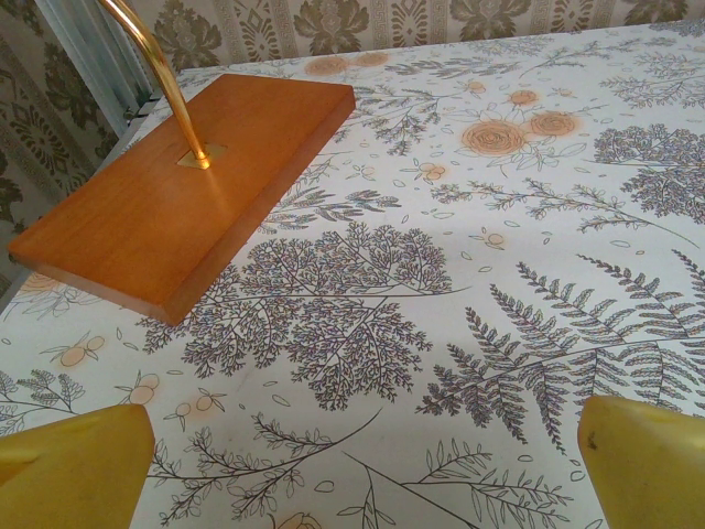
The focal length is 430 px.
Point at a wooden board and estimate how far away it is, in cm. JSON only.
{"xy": [145, 236], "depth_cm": 23.3}
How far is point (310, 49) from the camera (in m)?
0.411
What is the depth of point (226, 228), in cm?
23.0
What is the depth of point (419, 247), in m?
0.225
